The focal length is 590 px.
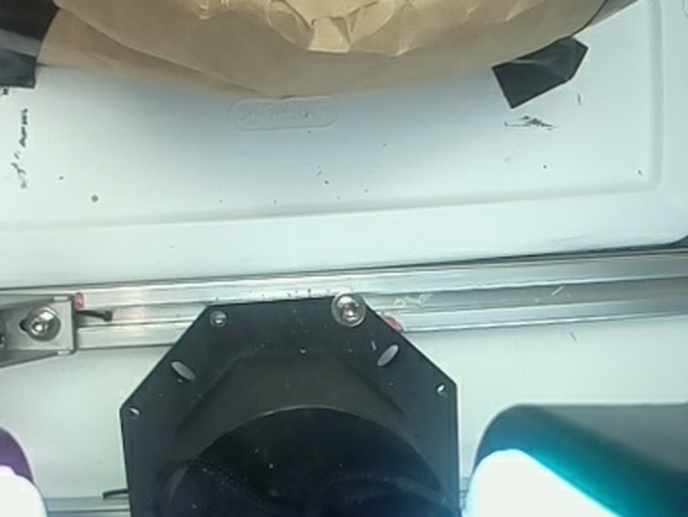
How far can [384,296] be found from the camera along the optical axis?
284 millimetres

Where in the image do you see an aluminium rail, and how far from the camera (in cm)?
(405, 302), 28.6 cm

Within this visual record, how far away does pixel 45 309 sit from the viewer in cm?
25.4

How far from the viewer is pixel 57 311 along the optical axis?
0.255 m

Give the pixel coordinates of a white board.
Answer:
(280,177)

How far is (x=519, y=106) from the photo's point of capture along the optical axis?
289mm
